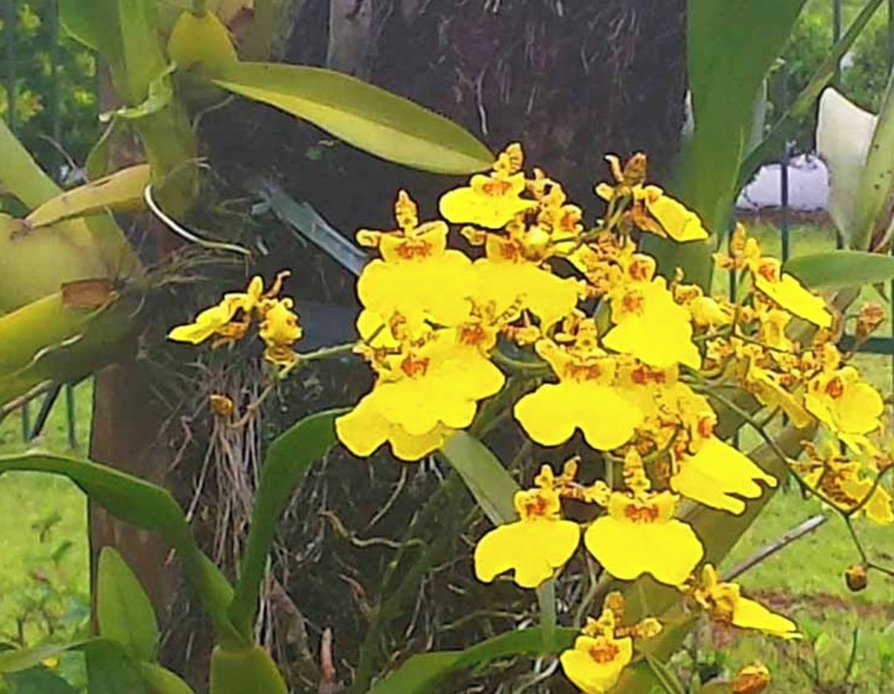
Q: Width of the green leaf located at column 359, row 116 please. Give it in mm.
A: 20 mm
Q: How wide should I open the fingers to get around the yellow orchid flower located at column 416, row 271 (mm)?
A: 37 mm
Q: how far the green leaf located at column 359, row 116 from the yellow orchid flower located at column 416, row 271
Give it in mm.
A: 139 mm
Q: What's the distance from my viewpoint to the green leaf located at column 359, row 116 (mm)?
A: 851 mm
